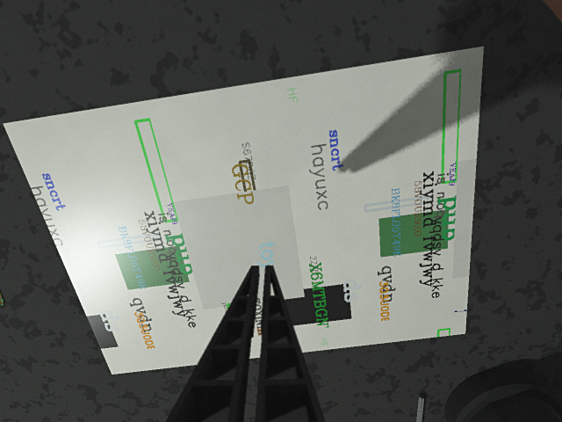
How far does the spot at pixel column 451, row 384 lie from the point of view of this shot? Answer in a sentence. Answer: The spot at pixel column 451, row 384 sits about 27.7 cm away.
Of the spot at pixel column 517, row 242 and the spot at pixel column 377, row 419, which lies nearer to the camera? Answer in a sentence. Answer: That would be the spot at pixel column 517, row 242.
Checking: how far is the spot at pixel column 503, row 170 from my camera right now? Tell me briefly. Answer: Roughly 21.2 cm.
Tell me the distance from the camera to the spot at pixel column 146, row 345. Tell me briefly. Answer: 26.3 cm from the camera.
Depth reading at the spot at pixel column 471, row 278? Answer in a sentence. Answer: I'd say 24.0 cm.
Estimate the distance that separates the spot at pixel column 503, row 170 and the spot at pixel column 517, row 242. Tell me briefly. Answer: About 5.8 cm.
